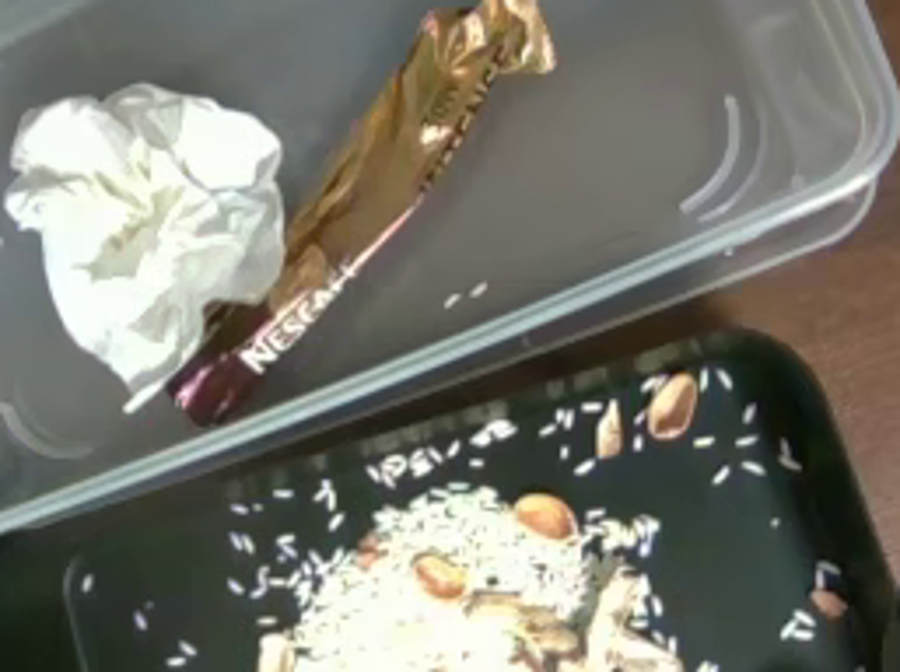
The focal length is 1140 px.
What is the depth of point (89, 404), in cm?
40.2
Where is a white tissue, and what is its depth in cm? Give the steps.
Pixel: (145, 194)
Opposite edges: (49, 286), (258, 121)
Apparent size = √((258 − 49)² + (286 − 121)²) = 266 px
Physical size ≈ 8.4 cm
Depth = focal length × physical size / apparent size = 1140 × 8.4 / 266 = 36.0 cm
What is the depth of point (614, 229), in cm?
35.9
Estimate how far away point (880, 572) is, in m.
0.32
